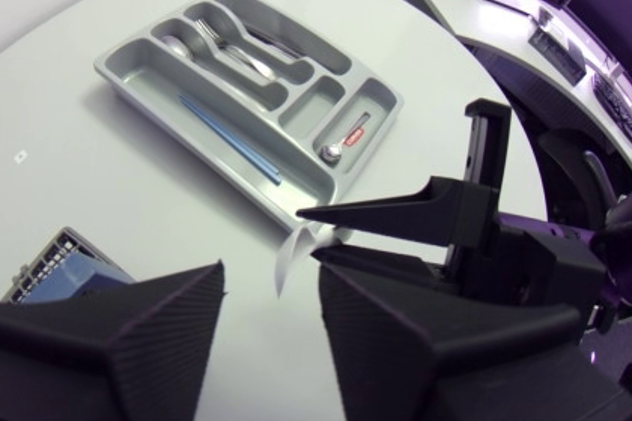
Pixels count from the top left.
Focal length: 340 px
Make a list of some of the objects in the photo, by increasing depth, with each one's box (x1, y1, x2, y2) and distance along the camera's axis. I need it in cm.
1. blue box: [20, 251, 134, 304], 13.9 cm
2. blue chopstick: [179, 95, 281, 185], 41.6 cm
3. metal spoon: [319, 111, 370, 165], 43.3 cm

